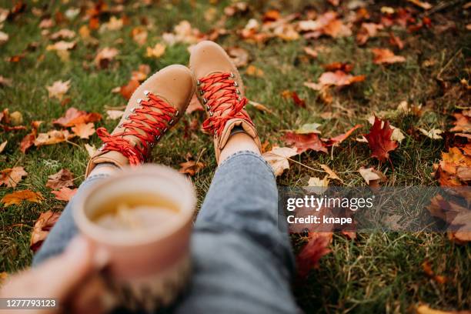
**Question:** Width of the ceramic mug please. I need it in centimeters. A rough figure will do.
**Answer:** 8 cm

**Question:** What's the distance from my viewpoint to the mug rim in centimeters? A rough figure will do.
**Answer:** 38 cm

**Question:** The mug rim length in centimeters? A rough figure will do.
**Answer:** 9 cm

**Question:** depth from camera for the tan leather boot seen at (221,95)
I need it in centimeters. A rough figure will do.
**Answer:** 77 cm

